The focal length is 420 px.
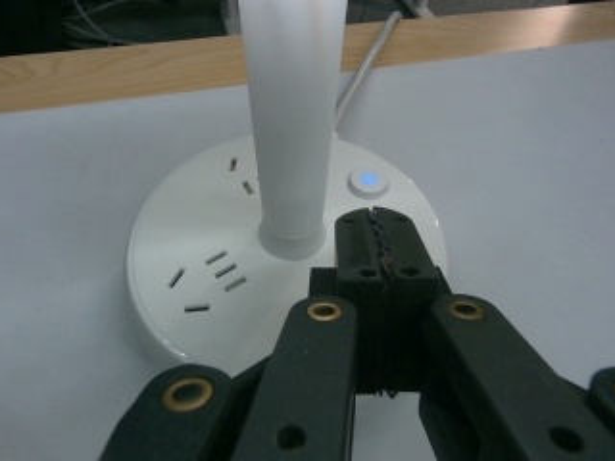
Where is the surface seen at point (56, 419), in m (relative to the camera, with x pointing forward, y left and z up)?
(0.143, 0.083, -0.063)

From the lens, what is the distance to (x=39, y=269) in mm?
179

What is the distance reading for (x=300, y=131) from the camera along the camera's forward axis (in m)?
0.105

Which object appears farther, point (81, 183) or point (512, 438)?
point (81, 183)

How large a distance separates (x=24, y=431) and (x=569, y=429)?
16.0 centimetres

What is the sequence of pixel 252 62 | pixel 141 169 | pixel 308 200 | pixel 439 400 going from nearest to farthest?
pixel 439 400 < pixel 252 62 < pixel 308 200 < pixel 141 169

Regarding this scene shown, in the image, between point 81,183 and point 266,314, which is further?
point 81,183

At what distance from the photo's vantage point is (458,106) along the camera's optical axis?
0.256m

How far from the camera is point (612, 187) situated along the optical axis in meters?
0.218

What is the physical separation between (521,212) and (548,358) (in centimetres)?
7.6

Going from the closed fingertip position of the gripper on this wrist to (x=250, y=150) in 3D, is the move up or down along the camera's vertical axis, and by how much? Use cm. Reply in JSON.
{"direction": "up", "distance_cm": 4.2}

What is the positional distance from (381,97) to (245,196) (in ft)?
0.451

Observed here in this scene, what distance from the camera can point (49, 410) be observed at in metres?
0.145

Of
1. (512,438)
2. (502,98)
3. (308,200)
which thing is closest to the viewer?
(512,438)

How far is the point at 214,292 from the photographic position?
13.8 centimetres

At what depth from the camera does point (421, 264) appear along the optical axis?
83mm

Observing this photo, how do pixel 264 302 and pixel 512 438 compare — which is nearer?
pixel 512 438

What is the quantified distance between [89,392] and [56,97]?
21.3 centimetres

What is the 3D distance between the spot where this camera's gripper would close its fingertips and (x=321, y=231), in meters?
0.036

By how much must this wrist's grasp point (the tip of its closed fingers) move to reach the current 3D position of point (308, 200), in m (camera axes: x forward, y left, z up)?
(0.015, 0.016, 0.017)

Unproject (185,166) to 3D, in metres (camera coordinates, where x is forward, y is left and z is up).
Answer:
(0.173, 0.050, 0.026)

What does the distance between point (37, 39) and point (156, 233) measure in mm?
1498

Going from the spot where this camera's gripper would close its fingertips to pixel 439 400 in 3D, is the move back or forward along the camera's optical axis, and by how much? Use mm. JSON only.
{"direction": "back", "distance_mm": 40}

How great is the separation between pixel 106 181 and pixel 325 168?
13.4 centimetres

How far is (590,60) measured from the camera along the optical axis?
0.969 ft

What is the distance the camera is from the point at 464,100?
0.259 meters

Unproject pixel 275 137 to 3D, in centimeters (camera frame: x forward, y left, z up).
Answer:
(10.7, 0.8, 2.4)
